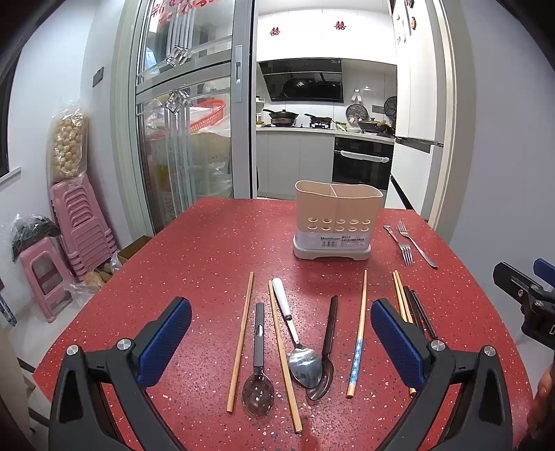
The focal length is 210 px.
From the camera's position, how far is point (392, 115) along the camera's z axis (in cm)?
189.6

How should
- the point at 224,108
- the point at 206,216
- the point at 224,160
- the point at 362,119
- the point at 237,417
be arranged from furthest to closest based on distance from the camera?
the point at 362,119 → the point at 224,160 → the point at 224,108 → the point at 206,216 → the point at 237,417

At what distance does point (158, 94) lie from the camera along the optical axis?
0.692 metres

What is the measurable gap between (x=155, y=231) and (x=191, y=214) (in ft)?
2.318

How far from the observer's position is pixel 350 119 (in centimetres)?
209.3

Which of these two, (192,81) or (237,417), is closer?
(237,417)

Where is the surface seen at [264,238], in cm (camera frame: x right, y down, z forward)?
(-3.4, 0.4, 48.0)

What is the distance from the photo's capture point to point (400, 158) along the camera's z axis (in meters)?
1.088

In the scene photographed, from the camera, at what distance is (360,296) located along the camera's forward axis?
1.032 ft

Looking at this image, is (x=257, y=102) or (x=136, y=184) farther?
(x=257, y=102)

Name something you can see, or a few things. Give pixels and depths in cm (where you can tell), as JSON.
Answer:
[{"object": "red speckled table", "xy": [207, 256], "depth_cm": 41.1}, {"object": "beige two-compartment utensil holder", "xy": [337, 220], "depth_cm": 36.3}, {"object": "bagged sack", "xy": [68, 142]}, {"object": "white-handled steel spoon", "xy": [295, 329], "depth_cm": 26.0}, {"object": "glass sliding door", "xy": [187, 146]}, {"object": "oven", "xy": [363, 162], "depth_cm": 184.3}]

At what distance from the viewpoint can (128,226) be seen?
1052 mm

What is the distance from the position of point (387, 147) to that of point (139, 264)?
2.058 meters

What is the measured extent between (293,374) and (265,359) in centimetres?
4.0

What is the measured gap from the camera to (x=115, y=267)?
1.003 m

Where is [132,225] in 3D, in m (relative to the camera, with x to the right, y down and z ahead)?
(-0.864, -0.067, 1.046)

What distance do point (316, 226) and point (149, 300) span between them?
0.317m

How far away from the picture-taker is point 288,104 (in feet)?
7.388
